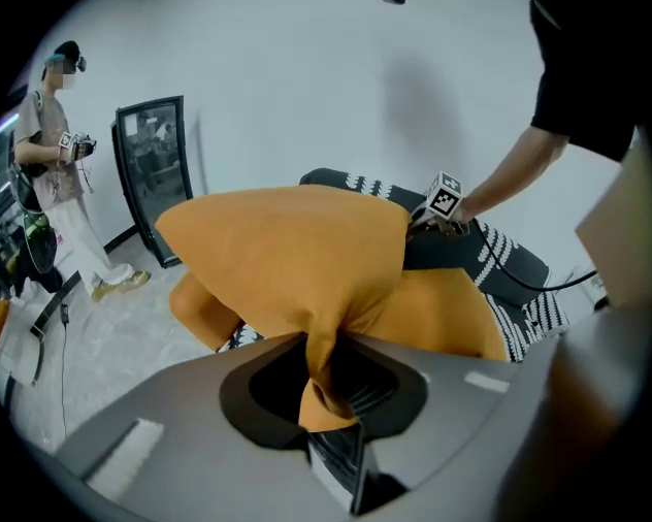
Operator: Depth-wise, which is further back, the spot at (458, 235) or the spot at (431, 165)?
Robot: The spot at (431, 165).
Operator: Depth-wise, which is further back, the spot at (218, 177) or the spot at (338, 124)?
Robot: The spot at (218, 177).
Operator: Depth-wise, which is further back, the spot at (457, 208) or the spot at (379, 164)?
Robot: The spot at (379, 164).
